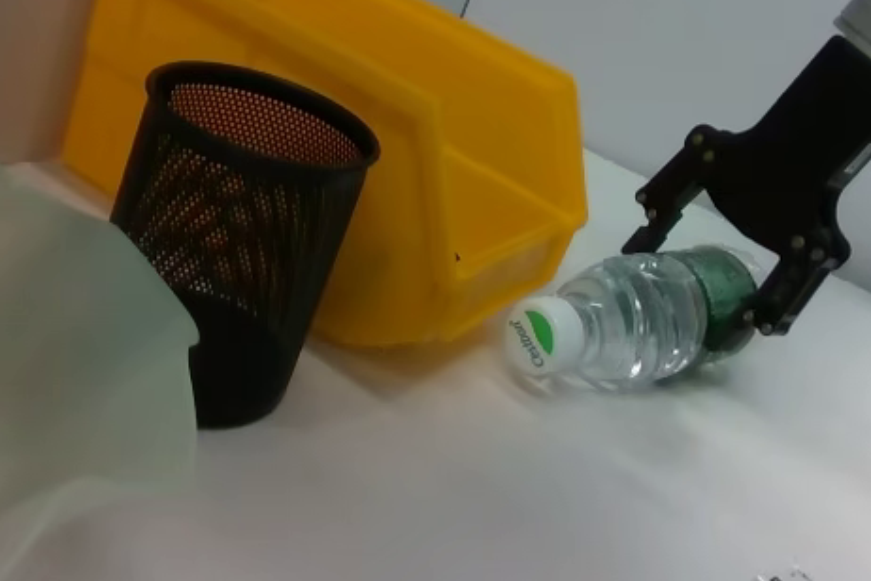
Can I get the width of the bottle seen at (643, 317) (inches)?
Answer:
2.4 in
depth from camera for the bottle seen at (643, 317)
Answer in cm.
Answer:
52.0 cm
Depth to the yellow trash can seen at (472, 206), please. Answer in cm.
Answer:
57.0 cm
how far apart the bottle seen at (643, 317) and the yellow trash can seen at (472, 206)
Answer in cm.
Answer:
10.4 cm
